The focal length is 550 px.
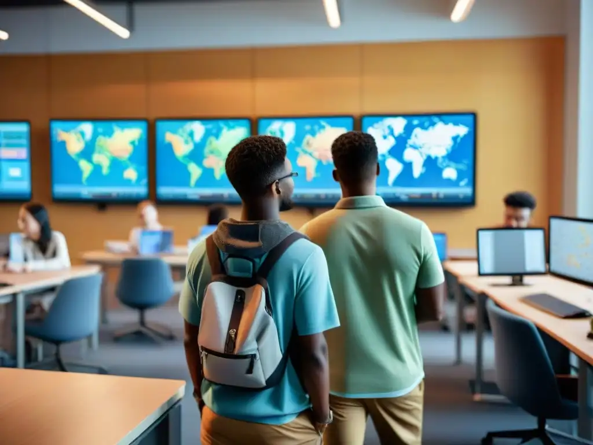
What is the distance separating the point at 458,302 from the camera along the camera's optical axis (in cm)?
434

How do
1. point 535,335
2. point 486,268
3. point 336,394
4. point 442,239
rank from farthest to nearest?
point 442,239, point 486,268, point 535,335, point 336,394

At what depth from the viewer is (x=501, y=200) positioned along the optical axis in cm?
634

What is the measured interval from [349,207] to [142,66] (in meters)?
5.81

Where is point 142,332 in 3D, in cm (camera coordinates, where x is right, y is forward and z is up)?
(-149, 526, -106)

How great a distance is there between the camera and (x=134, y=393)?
161 cm

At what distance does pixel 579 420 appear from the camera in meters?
2.59

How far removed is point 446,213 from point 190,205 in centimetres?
310

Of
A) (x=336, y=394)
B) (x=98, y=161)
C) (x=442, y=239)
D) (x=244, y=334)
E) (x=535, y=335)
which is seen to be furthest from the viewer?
(x=98, y=161)

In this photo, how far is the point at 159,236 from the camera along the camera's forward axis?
5711mm

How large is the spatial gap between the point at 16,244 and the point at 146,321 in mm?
1691

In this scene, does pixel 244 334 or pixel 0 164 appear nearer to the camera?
pixel 244 334

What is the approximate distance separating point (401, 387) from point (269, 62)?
218 inches

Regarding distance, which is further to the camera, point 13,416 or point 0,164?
point 0,164

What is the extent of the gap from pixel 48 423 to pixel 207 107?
572cm

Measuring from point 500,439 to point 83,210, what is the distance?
571 centimetres

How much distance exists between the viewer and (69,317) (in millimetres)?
3779

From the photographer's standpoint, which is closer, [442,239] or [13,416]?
[13,416]

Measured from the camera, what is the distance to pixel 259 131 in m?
6.57

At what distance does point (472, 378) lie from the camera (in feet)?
13.6

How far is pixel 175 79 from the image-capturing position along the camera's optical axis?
22.2ft

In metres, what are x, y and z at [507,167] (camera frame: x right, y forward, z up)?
(2.44, 6.31, 0.64)

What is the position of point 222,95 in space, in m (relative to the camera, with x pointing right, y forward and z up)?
(-0.91, 6.71, 1.56)
